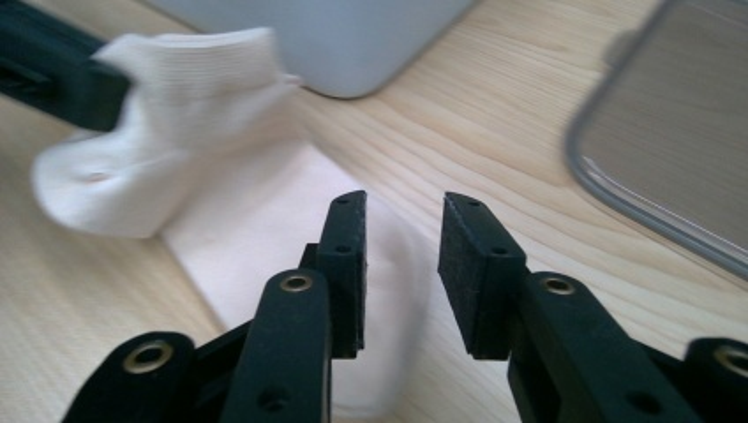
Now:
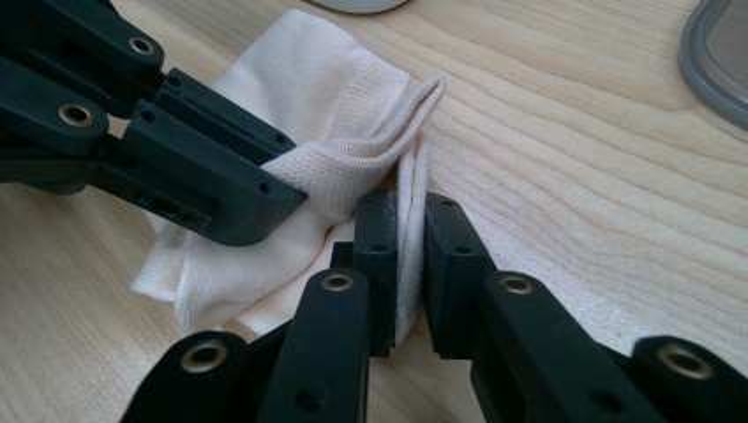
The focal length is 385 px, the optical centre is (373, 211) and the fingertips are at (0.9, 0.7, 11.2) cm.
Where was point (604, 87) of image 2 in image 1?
[514, 166]
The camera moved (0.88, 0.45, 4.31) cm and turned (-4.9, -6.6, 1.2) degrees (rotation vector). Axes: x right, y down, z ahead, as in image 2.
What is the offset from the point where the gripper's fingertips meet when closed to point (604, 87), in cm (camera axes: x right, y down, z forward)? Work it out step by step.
In image 1: (514, 166)
Lens distortion: small
With the camera's turn undone = (514, 166) rotated by (4.9, 6.6, -1.2) degrees = (568, 125)
Shift in y = 125 - 87 = 38 px
Pixels from centre = 125 - 211 = -86 px
Depth = (focal length · move down - pixels from centre · move ahead) / shift = (385 · 0.45 - (-86) · 4.31) / 38 = (173.25 - (-370.66)) / 38 = 543.91 / 38 = 14.3 cm
Right of the camera ≈ 8.7 cm
Down from the camera ≈ -4.7 cm
Offset = (right, down, depth) - fingertips = (8.7, -4.7, 14.3) - (0.9, 0.7, 11.2) = (7.8, -5.4, 3.1) cm
Between the fingers? no
